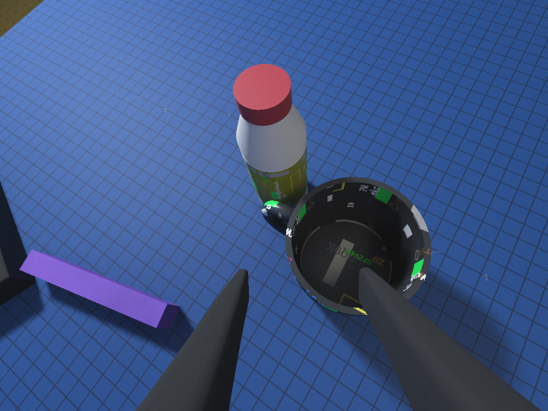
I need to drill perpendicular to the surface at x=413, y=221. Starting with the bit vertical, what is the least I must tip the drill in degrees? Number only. 88
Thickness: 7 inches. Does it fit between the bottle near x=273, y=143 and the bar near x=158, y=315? No
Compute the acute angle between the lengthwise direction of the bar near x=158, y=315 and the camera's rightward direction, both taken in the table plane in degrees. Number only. 20
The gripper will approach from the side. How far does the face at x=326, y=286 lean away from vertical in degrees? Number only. 90
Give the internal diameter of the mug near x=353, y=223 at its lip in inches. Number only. 3
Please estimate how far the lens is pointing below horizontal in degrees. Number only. 67
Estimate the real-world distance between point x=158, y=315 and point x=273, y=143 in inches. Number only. 6
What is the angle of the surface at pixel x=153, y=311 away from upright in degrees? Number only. 90
